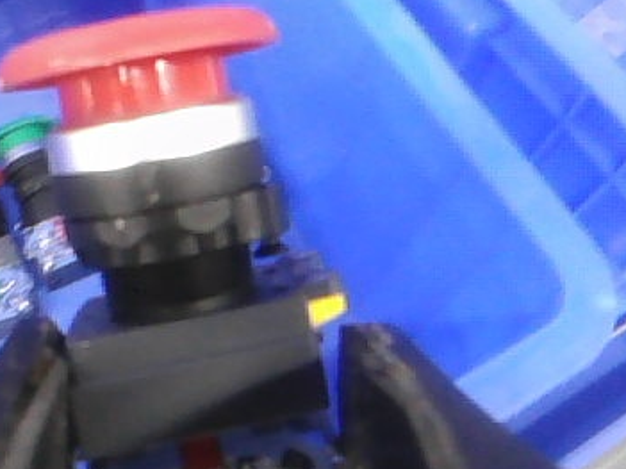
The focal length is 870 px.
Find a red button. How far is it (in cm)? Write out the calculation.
Position in the image: (145, 63)
Opposite edges: (3, 90), (275, 40)
Apparent size = sqrt((275 - 3)^2 + (90 - 40)^2) = 277 px
True size: about 3.5 cm
Distance = focal length * true size / apparent size = 870 * 3.5 / 277 = 11.0 cm
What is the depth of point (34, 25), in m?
0.48
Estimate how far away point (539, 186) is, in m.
0.27
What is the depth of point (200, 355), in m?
0.10
